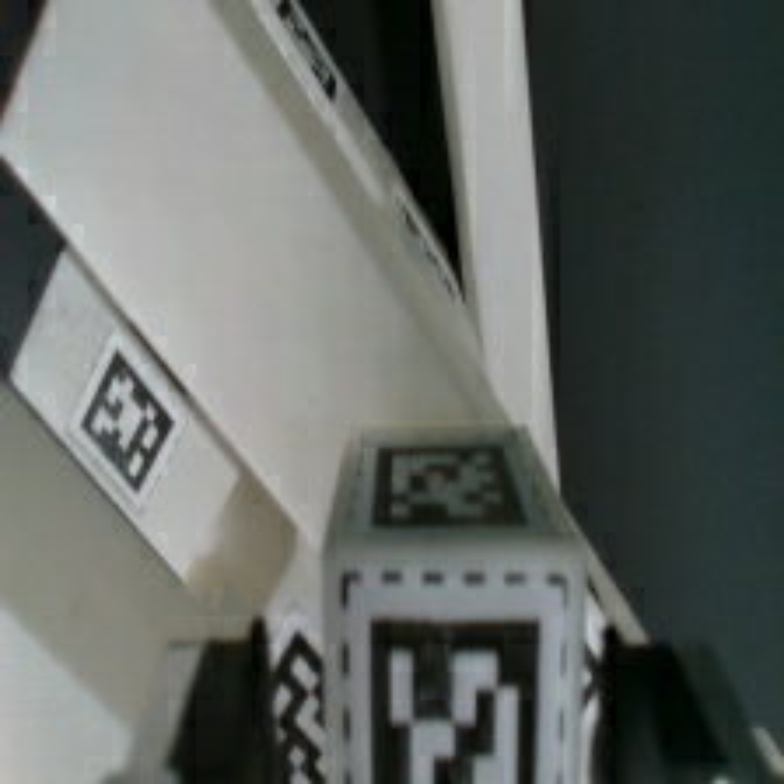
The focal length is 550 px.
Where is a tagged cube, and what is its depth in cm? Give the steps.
Position in the image: (456, 586)
Edge pixels: (327, 605), (582, 605)
Apparent size = 582 - 327 = 255 px
Actual size ~ 2.9 cm
Depth = focal length * actual size / apparent size = 550 * 2.9 / 255 = 6.3 cm
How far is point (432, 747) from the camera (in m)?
0.067
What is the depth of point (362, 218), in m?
0.089
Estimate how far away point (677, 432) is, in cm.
21.6
